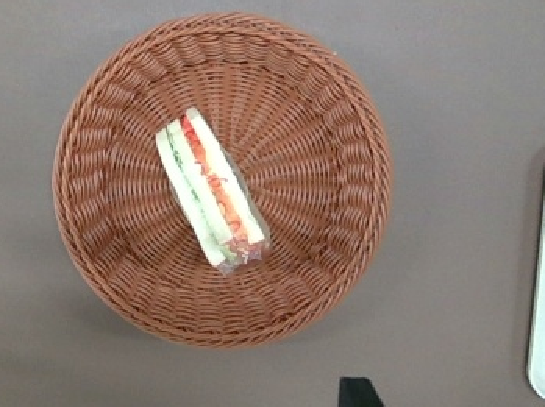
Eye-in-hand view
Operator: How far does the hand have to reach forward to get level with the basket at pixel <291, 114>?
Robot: 40.7 centimetres
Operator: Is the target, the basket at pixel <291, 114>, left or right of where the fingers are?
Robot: Right
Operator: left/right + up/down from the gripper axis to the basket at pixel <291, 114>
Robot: 8.9 centimetres to the right, then 5.7 centimetres up
